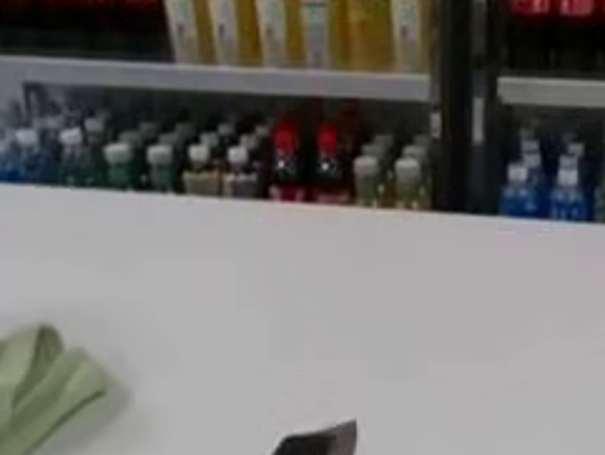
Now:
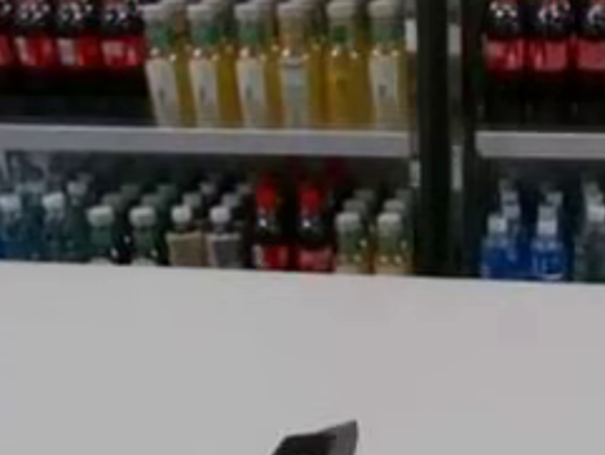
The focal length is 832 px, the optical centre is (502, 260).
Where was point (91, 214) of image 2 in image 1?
[108, 152]
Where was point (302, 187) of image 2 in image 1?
[321, 129]
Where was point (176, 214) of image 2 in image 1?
[194, 154]
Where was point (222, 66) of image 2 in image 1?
[242, 3]
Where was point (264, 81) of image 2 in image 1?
[285, 19]
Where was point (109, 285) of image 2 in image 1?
[122, 209]
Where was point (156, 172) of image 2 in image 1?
[175, 110]
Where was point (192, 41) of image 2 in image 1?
out of view
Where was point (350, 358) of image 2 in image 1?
[365, 288]
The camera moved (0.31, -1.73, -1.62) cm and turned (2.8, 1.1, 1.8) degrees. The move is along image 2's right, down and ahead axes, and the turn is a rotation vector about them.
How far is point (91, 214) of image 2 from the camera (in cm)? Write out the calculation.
Same point in image 1: (108, 152)
Lens distortion: small
Corrected for the turn = (108, 152) rotated by (-2.8, -1.1, -1.8) degrees = (88, 205)
Disparity in y = 205 − 214 = -9 px, too small to triangulate
Depth ≈ 141.8 cm
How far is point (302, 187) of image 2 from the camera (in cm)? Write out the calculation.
Same point in image 1: (321, 129)
Lens distortion: small
Corrected for the turn = (321, 129) rotated by (-2.8, -1.1, -1.8) degrees = (302, 176)
Disparity in y = 176 − 187 = -11 px
Pixels from centre = 176 − 260 = -84 px
Depth = (focal length × move down − pixels from centre × move ahead) / disparity = (832 × (-1.73) − (-84) × (-1.62)) / (-11) = (-1439.36 − 136.08) / (-11) = -1575.44 / (-11) = 143.2 cm
